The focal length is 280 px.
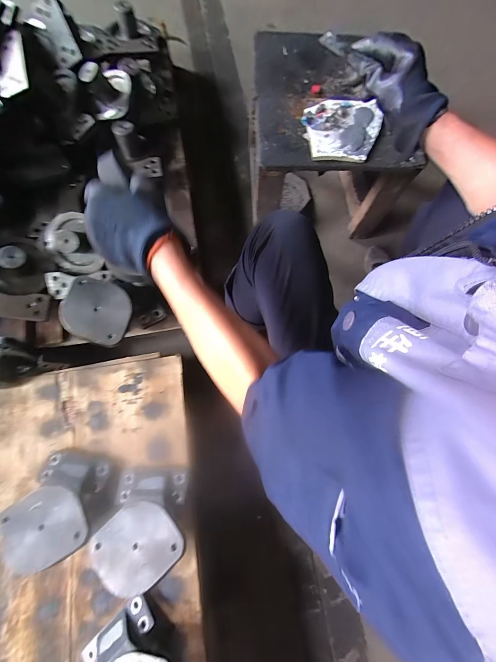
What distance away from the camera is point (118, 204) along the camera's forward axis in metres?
0.29

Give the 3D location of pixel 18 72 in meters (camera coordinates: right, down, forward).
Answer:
(-0.530, -0.598, 0.656)

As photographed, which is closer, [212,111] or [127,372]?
[127,372]

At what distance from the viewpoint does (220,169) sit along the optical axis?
92.9 cm

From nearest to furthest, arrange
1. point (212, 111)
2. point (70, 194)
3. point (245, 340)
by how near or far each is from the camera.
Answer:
1. point (245, 340)
2. point (70, 194)
3. point (212, 111)

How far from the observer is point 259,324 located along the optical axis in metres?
0.58

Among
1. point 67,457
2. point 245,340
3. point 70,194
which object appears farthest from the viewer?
point 70,194

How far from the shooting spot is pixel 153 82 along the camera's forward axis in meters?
0.87

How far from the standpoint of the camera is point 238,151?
0.98 meters

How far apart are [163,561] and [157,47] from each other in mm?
1384

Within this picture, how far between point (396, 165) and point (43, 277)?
0.84m

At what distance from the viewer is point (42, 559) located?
1.693 feet

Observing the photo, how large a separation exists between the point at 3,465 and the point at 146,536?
1.278ft

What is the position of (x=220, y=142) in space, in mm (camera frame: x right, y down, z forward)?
(-91, -630, 947)

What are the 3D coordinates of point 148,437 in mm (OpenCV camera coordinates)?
(-229, 244, 650)

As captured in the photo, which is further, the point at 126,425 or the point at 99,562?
the point at 126,425

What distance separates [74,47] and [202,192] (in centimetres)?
45.9

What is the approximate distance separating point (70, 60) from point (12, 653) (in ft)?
4.46

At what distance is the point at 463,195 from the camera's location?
1.287 ft

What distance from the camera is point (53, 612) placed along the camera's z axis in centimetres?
57.8

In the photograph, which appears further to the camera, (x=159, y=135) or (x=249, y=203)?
(x=249, y=203)

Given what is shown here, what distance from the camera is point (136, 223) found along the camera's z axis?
28.2 centimetres

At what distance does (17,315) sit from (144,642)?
2.371 ft
